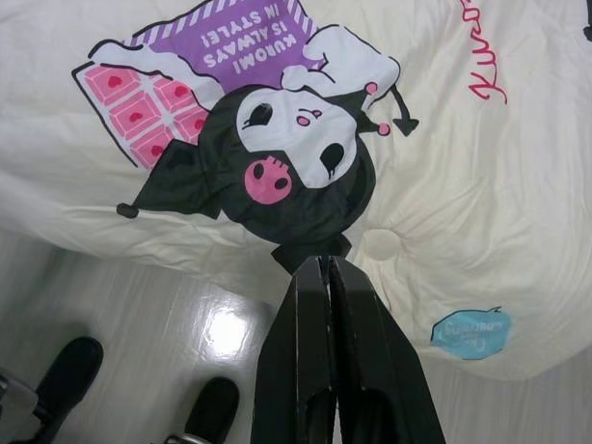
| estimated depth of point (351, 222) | 33 centimetres. |
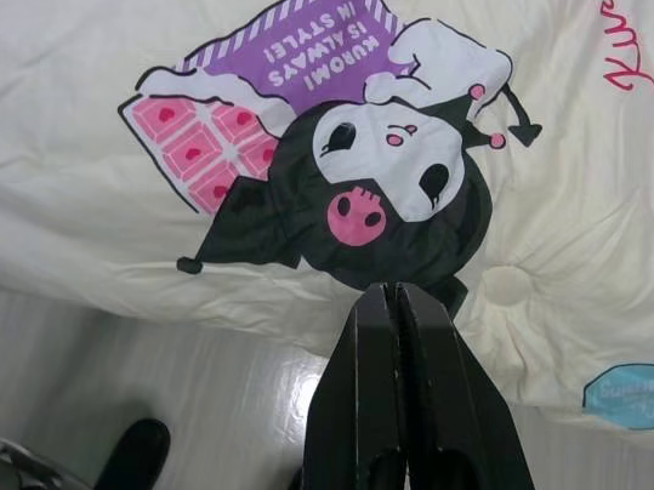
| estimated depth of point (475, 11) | 33 centimetres. |
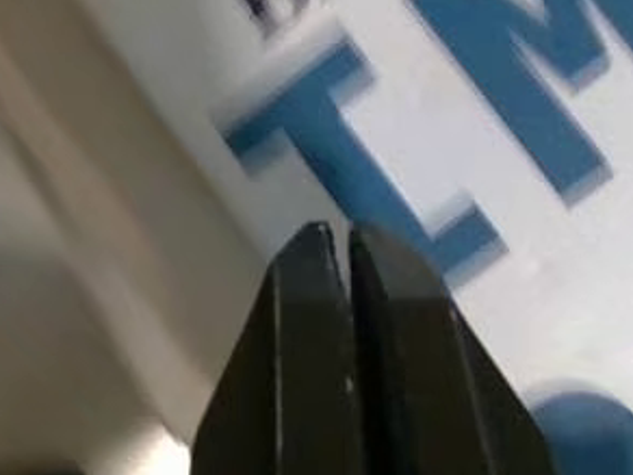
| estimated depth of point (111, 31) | 12 centimetres. |
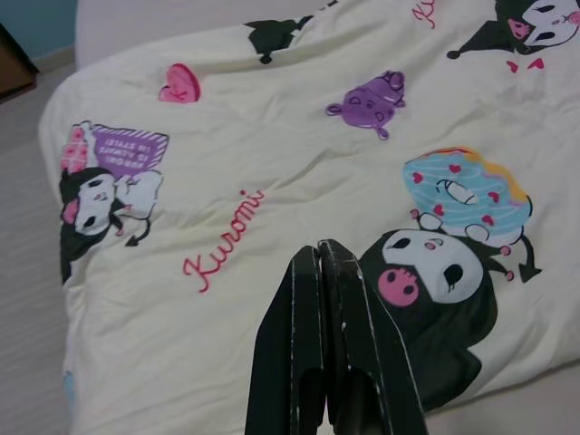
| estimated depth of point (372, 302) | 8 centimetres. |
